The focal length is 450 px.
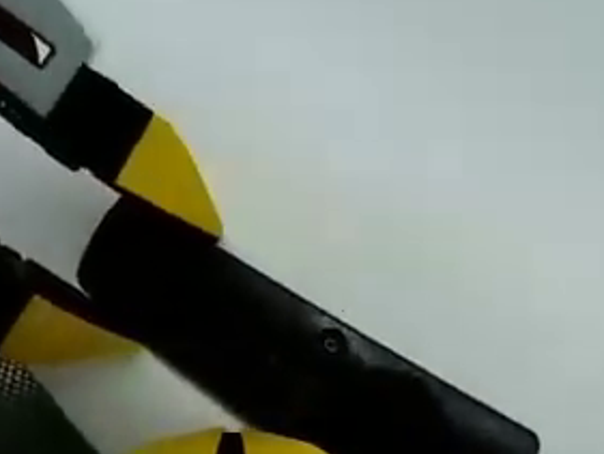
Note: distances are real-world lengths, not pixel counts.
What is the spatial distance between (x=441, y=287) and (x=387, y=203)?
0.103 ft

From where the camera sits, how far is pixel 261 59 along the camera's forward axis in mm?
167

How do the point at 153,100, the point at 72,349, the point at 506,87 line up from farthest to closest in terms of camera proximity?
the point at 153,100 > the point at 506,87 > the point at 72,349

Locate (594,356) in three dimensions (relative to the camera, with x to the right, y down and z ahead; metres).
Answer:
(0.094, 0.040, 0.117)

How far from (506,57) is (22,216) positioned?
0.677 ft

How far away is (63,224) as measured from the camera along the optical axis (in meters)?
0.161

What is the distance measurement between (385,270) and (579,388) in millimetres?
75

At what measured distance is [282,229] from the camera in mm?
146

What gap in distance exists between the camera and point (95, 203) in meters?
0.162

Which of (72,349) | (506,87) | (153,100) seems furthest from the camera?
(153,100)

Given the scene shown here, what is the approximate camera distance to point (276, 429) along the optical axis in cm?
12.3

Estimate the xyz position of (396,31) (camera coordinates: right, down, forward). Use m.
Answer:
(0.039, -0.074, 0.161)

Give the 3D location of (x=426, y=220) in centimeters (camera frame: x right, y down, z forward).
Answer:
(3.9, -0.2, 13.9)

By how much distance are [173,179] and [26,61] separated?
0.175 ft

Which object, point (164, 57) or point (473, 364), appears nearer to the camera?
point (473, 364)

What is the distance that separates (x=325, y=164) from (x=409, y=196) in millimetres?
30

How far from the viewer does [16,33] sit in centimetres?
8.1

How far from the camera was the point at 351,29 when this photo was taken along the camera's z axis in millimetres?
165

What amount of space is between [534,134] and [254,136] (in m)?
0.100

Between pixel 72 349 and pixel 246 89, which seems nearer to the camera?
pixel 72 349

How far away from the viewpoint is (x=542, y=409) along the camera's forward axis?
116 mm

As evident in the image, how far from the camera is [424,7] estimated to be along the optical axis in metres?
0.162

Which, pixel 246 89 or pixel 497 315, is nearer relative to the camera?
pixel 497 315
